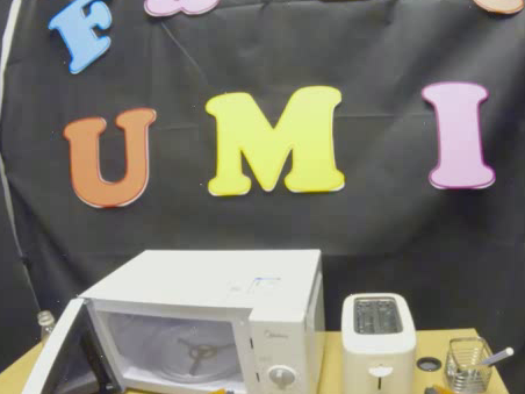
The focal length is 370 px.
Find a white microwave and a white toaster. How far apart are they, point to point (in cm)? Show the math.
White microwave: pixel (203, 308), depth ~ 54.6 cm
White toaster: pixel (380, 339), depth ~ 59.3 cm
Gap in the image plane ~ 28.8 cm
Depth gap = 59.3 - 54.6 = 4.7 cm
Total distance = sqrt(gap in the image plane**2 + depth gap**2) = sqrt(28.8**2 + 4.7**2) = 29.2 cm
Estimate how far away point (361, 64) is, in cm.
83.8
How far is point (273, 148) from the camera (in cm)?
92.6
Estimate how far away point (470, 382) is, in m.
0.601
